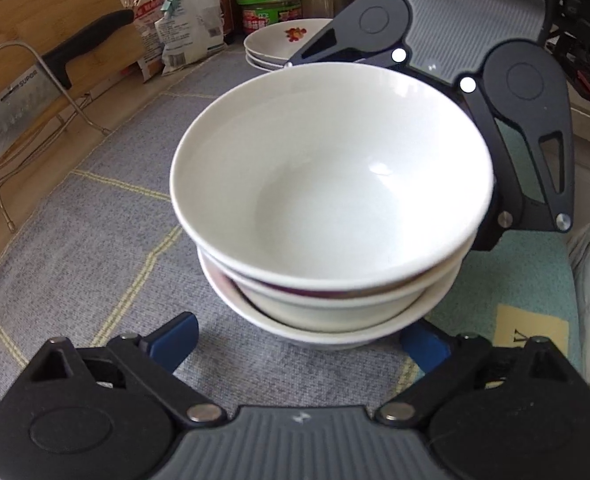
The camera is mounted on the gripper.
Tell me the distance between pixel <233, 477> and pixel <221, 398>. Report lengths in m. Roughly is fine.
0.10 metres

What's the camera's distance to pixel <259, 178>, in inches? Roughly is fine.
6 inches

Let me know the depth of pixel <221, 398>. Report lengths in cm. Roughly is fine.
14 centimetres

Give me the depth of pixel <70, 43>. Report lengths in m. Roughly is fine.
0.23 metres

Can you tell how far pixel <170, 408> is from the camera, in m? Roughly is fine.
0.06 metres

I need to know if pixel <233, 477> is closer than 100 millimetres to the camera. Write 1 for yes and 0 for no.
1

